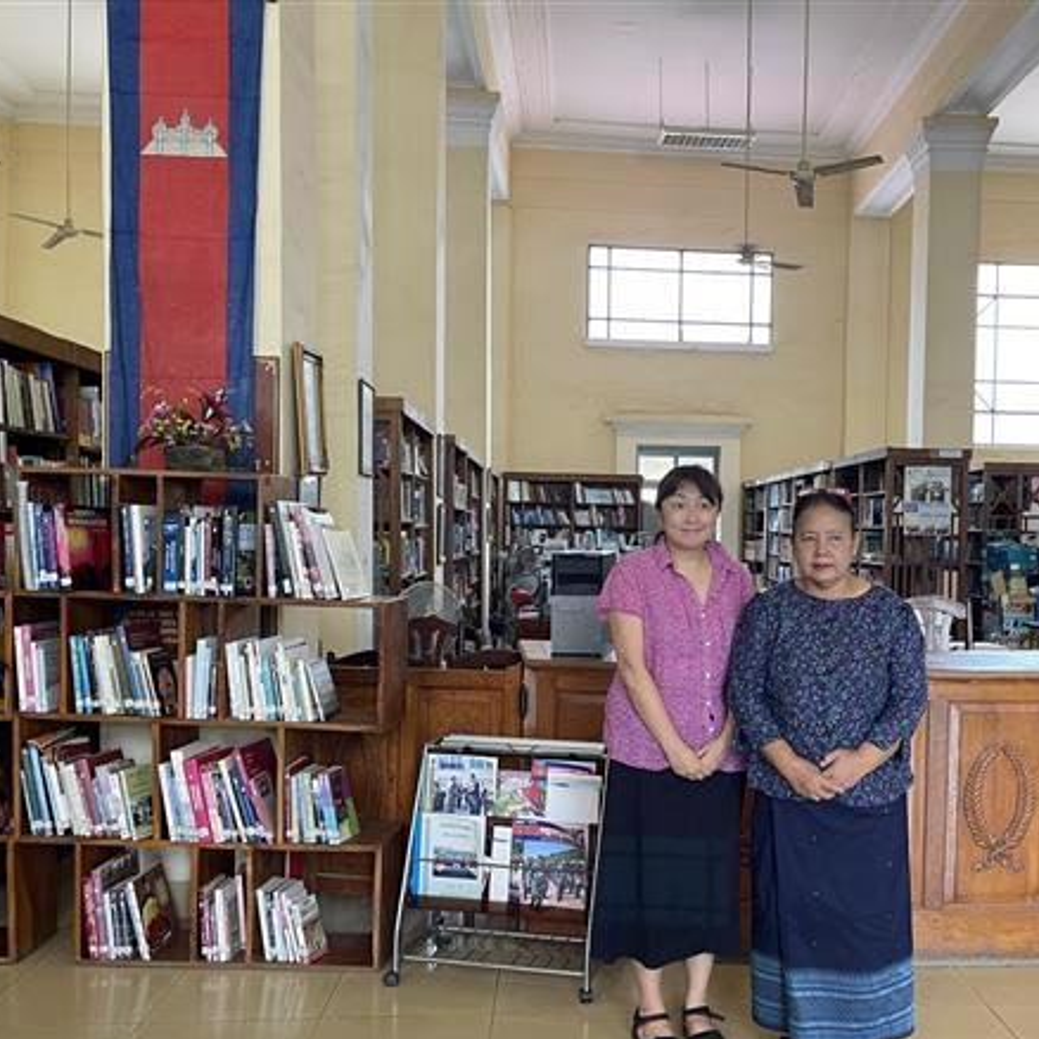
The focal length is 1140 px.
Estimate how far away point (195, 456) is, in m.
3.65
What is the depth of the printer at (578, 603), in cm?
393.4
